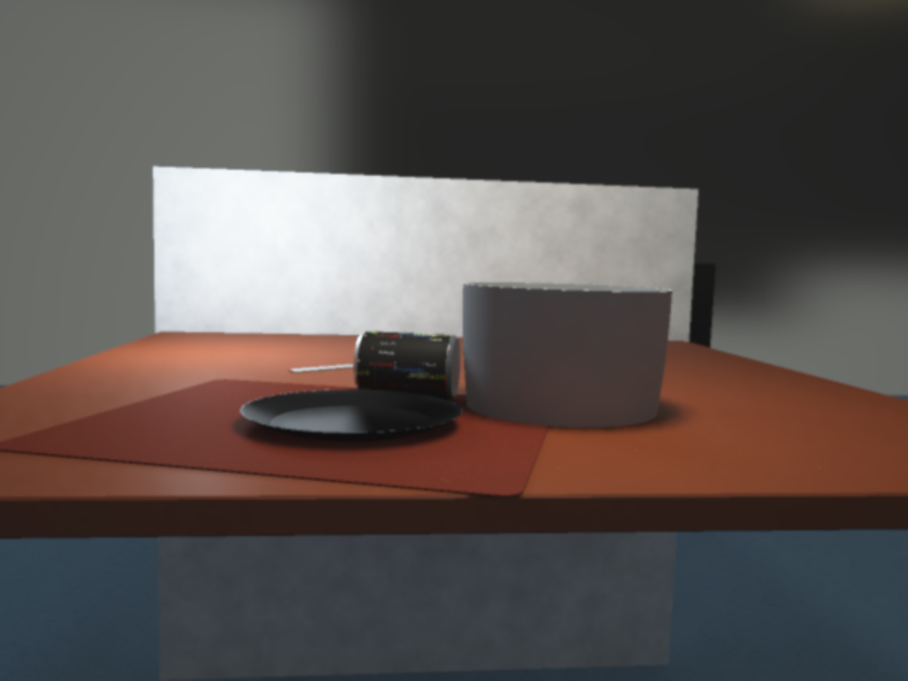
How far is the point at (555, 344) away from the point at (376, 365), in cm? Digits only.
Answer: 21
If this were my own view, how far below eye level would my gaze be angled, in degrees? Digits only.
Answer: 6
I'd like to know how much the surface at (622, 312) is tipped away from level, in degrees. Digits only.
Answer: 89
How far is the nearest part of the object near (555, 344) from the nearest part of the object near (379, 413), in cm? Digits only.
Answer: 3
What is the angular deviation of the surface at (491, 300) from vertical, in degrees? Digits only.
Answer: 1
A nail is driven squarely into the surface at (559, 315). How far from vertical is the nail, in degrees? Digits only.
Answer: 88
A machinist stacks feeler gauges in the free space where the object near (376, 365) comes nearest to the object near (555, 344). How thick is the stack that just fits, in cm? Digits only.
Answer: 1
